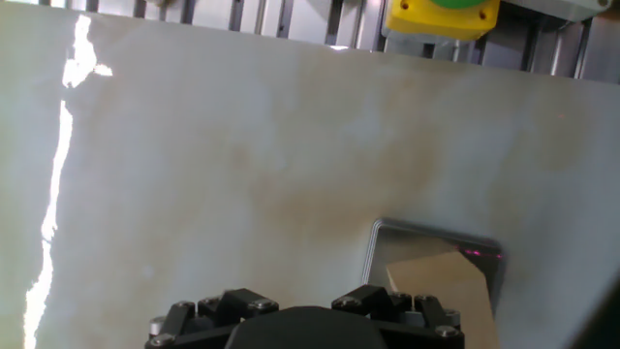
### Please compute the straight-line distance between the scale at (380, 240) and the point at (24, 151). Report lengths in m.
0.312 metres.

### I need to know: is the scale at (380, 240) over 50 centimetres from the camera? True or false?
False.

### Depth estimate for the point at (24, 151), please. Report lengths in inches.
14.8 inches.

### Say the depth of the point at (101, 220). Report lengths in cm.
38.0 centimetres.

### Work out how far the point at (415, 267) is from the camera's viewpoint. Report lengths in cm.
34.9 centimetres.

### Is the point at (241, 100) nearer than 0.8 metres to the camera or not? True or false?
True.

